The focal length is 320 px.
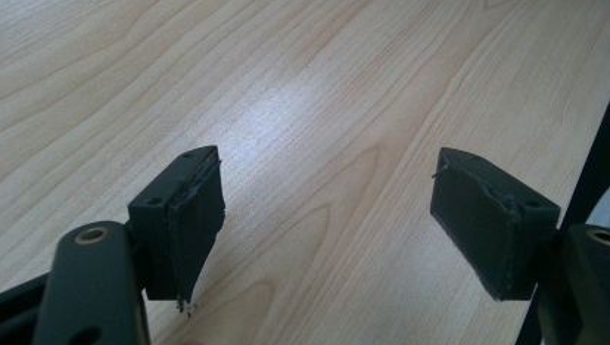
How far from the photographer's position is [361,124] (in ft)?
0.52

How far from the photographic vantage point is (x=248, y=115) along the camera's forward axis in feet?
0.48

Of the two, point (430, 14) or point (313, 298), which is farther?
point (430, 14)

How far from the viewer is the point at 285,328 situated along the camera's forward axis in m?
0.12

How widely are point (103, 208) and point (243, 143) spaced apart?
0.196 ft

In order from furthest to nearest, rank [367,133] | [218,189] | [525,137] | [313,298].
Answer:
[525,137] > [367,133] > [313,298] > [218,189]

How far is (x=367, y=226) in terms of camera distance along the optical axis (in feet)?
0.46

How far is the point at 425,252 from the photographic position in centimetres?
14.3

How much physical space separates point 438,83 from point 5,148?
201 millimetres

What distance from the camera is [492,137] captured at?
0.17 m

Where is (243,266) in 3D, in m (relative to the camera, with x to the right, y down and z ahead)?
(-0.024, 0.037, 0.125)

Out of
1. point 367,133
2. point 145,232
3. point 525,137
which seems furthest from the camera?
point 525,137

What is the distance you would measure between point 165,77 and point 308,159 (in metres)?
0.07

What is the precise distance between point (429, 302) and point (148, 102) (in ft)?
0.49

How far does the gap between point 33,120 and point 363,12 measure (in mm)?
168

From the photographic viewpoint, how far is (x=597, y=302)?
54 millimetres

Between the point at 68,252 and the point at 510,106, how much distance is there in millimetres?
212

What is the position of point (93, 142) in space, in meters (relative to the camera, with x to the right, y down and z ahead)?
(-0.085, -0.012, 0.129)

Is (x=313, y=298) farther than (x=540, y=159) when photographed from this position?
No

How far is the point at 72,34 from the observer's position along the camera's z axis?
0.467ft

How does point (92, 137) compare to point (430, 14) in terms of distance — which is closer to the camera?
point (92, 137)

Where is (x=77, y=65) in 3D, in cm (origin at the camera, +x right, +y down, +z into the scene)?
(-9.8, -4.6, 13.8)

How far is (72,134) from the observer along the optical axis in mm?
128
